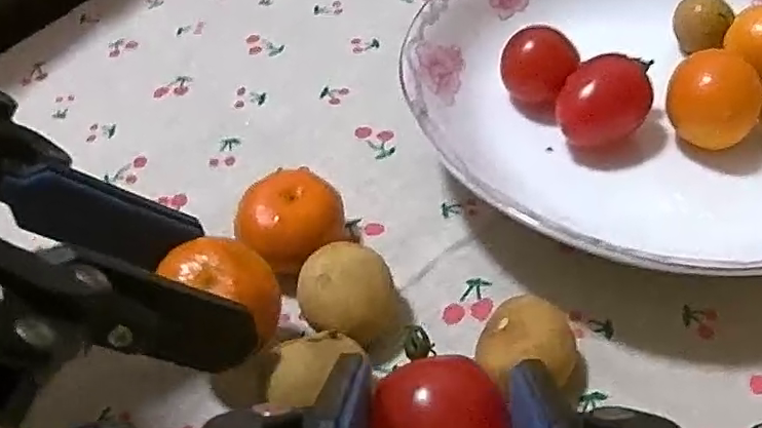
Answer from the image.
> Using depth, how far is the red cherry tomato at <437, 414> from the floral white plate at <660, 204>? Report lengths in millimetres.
125 mm
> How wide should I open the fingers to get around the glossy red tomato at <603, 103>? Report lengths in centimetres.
3.3 cm
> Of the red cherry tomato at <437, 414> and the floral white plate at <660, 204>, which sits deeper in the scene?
the floral white plate
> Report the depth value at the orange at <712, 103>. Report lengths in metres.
0.233 m
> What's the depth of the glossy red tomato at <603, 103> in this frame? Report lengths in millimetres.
239 mm
